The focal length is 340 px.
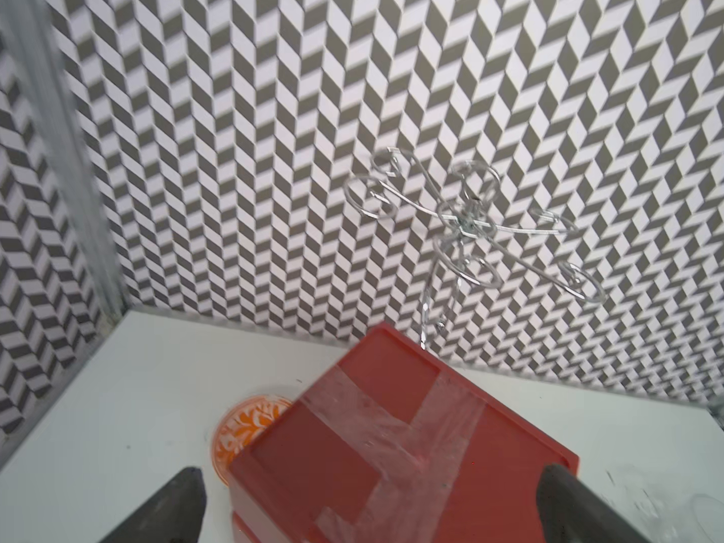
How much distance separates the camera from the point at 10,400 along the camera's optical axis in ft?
1.33

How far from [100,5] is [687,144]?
0.72 metres

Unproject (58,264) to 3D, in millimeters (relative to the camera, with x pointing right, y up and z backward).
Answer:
(-442, 10, -454)

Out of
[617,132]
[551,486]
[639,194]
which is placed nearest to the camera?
[551,486]

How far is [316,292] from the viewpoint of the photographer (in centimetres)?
59.7

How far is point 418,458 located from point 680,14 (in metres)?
0.50

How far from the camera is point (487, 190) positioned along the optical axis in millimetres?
493

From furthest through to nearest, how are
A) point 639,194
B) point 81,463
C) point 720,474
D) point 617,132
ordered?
1. point 720,474
2. point 639,194
3. point 617,132
4. point 81,463

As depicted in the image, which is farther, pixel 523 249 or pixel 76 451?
pixel 523 249

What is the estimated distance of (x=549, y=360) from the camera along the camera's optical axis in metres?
0.73

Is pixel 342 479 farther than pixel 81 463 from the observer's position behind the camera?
No

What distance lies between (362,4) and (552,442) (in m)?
0.43

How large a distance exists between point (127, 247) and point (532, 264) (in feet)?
2.19

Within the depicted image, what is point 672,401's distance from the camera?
0.80 metres

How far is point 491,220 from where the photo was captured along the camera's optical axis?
525 millimetres

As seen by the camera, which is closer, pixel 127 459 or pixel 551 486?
pixel 551 486

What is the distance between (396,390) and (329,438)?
7.3 centimetres

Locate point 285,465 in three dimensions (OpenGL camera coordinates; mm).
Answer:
(-54, -126, -235)

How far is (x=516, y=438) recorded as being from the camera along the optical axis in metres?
0.30

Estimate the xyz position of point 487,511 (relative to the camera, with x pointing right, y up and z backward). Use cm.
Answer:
(8.6, -15.7, -25.0)

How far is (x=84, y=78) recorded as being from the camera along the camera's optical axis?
1.241 ft

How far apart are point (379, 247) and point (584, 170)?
0.29m

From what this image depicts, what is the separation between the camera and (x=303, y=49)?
37.6 centimetres
